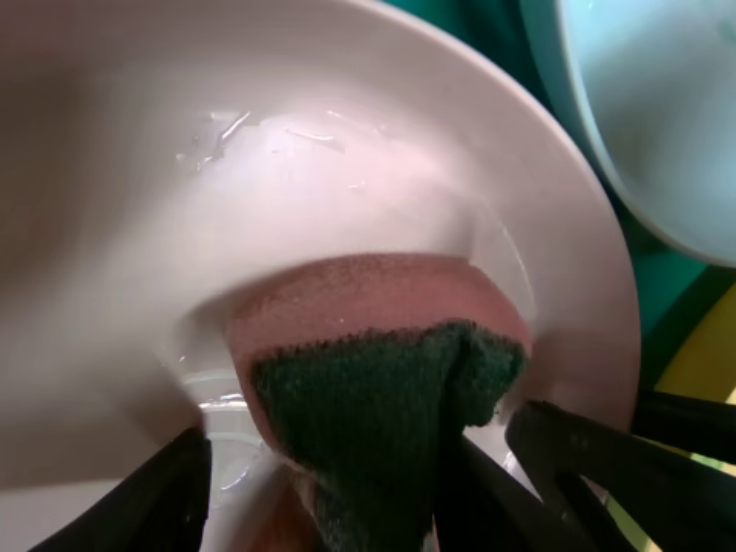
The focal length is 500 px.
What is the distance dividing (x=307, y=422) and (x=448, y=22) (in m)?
0.073

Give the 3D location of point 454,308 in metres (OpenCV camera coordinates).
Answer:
(0.015, 0.006, 0.090)

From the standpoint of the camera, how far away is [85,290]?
0.244ft

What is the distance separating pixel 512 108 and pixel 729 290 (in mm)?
119

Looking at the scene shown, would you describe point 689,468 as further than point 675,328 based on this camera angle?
No

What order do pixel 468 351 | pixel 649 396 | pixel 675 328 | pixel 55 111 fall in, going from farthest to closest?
pixel 675 328 > pixel 649 396 > pixel 468 351 > pixel 55 111

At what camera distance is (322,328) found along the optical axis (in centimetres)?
8.3

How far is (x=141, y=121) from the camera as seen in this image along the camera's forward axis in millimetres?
70

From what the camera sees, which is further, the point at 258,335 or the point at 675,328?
the point at 675,328

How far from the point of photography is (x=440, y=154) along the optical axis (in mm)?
86

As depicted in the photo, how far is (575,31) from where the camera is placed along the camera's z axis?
0.097m

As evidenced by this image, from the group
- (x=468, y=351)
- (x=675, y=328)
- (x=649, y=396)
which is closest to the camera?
(x=468, y=351)

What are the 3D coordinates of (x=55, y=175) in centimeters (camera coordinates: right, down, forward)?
(-4.6, -1.5, 6.9)

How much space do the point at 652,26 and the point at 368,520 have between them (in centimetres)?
10.7

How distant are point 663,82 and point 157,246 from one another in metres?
0.105

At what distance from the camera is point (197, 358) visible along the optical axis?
0.085 metres

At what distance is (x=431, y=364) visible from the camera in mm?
83

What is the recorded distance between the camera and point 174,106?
0.234 feet

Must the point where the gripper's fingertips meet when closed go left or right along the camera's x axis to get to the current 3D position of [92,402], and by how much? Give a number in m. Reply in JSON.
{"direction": "left", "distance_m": 0.038}

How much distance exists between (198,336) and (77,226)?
1.04 inches

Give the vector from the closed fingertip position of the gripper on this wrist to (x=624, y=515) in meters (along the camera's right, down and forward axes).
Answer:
(0.065, 0.018, 0.017)

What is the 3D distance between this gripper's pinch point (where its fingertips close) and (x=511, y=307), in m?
0.048

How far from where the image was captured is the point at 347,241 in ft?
0.294

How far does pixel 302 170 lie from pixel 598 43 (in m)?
0.064

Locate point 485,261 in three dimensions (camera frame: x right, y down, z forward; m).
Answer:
(0.023, -0.003, 0.100)

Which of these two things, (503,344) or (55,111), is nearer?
(55,111)

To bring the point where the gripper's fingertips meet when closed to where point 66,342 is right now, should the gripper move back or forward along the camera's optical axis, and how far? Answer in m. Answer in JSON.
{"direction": "back", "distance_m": 0.019}
